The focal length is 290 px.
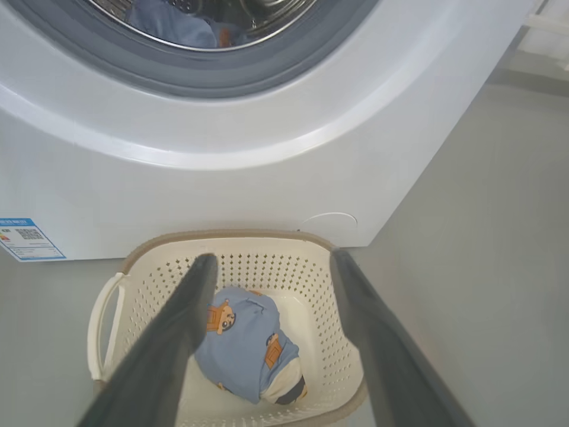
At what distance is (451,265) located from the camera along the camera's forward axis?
57.7 centimetres

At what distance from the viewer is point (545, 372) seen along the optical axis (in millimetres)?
461

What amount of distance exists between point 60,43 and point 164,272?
0.276 meters

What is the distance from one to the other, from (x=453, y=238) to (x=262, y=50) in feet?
1.831

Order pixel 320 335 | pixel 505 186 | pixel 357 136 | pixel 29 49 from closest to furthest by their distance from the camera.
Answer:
pixel 29 49 → pixel 357 136 → pixel 320 335 → pixel 505 186

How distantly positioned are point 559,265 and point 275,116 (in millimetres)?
726

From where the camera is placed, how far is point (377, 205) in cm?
45.1

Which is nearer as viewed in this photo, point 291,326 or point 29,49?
point 29,49

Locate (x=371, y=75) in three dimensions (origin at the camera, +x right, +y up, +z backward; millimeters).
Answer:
(88, 139, -300)

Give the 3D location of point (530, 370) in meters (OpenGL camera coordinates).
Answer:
(0.412, -0.262, -0.460)

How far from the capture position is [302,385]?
37.4 centimetres

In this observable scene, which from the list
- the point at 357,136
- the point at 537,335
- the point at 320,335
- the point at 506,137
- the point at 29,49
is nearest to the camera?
the point at 29,49

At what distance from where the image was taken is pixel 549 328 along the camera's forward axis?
518mm

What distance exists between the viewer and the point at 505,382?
442 mm

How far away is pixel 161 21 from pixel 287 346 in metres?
0.443

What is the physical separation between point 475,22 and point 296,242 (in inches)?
11.86

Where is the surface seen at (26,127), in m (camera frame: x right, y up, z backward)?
(-0.241, 0.080, -0.267)

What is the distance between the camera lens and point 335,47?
27.8 cm

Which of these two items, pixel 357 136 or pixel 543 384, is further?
pixel 543 384

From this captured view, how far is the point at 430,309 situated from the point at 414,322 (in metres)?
0.046

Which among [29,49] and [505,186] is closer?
[29,49]

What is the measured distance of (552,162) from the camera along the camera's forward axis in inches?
35.61

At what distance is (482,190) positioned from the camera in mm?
750
